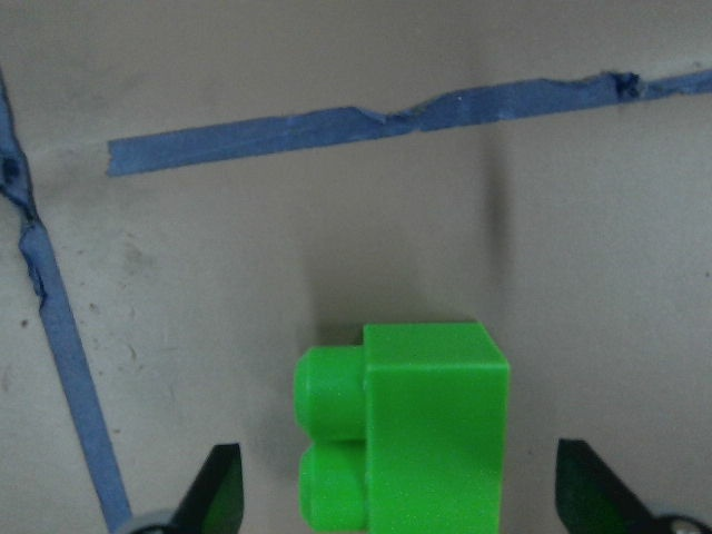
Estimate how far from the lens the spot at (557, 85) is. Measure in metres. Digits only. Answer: 0.147
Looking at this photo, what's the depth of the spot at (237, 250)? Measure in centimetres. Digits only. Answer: 15.8
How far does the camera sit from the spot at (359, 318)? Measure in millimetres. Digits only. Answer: 164
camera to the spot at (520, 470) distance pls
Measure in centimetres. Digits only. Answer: 18.0
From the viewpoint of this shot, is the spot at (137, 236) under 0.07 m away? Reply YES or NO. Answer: NO
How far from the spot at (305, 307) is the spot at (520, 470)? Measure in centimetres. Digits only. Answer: 9.5
